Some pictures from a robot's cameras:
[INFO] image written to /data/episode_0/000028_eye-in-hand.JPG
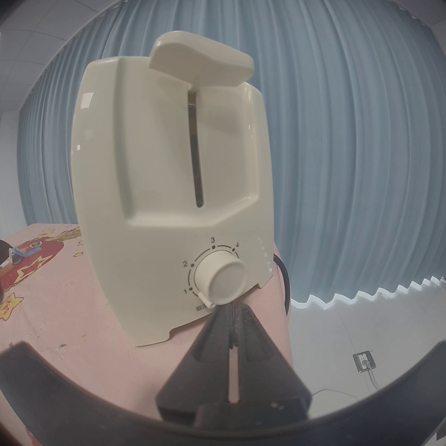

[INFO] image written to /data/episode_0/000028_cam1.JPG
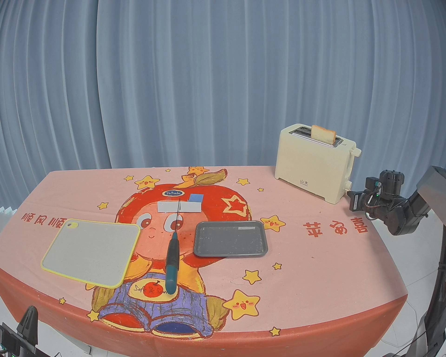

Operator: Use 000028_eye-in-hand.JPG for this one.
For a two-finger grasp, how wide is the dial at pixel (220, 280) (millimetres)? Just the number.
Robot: 30
